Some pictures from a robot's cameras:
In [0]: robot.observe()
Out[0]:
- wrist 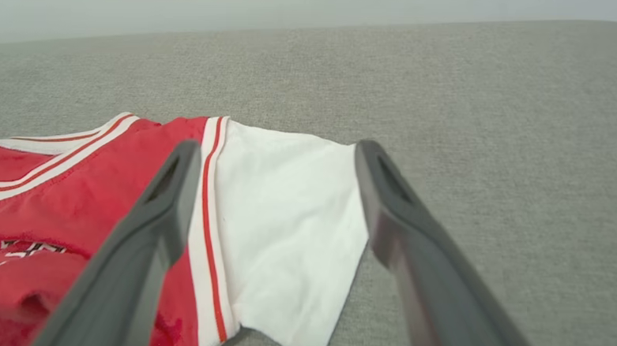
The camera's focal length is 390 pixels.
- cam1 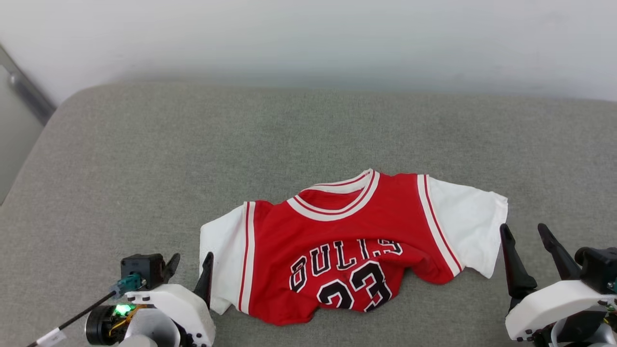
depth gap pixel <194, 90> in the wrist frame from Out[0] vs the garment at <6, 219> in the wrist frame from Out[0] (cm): 12.2
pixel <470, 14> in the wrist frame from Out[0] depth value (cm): 56.7
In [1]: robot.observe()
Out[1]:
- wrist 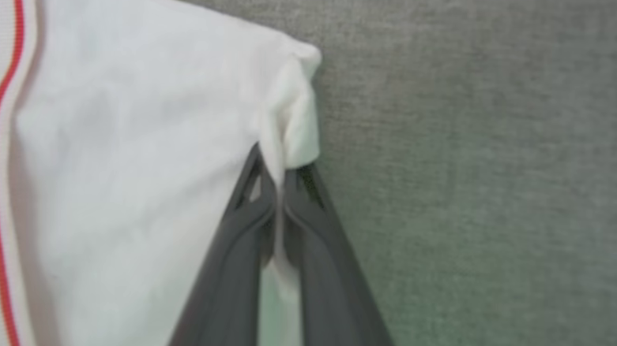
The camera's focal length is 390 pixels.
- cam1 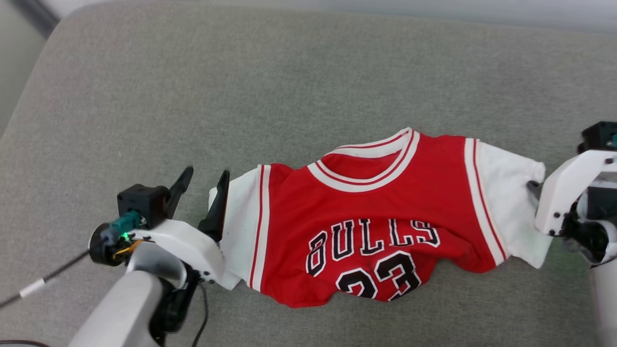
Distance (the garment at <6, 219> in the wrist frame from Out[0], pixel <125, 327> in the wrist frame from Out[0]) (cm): 20.8
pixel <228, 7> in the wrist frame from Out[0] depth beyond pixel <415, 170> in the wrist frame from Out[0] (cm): 31.9
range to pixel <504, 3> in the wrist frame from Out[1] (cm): 9.7
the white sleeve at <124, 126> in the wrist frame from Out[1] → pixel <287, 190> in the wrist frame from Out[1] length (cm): 4.9
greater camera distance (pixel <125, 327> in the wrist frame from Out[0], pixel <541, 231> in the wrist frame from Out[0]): pixel <541, 231> in the wrist frame from Out[0]
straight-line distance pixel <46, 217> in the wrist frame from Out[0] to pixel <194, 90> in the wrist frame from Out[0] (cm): 16.4
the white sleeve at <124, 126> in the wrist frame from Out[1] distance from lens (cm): 9.8
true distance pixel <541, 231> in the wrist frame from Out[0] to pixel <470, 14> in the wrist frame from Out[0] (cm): 44.3
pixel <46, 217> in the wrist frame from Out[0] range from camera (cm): 21.2
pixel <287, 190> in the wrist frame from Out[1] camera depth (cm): 8.5
